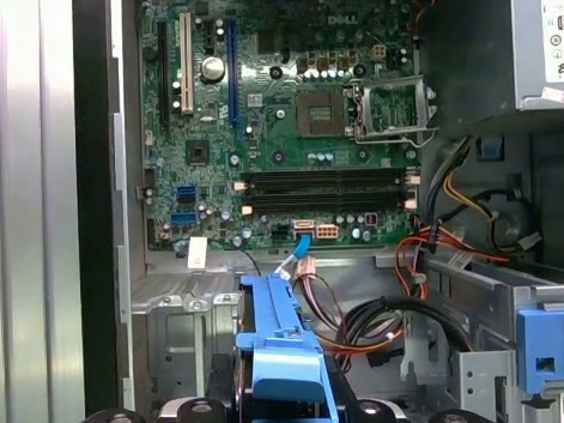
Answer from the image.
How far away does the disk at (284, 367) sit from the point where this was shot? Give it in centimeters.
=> 12 cm
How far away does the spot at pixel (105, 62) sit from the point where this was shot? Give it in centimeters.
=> 26 cm
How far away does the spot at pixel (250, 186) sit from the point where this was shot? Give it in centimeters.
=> 41 cm
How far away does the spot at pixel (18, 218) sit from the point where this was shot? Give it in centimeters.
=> 42 cm
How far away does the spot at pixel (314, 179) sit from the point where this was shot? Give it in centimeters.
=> 42 cm
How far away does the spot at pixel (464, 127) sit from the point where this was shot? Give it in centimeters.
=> 36 cm
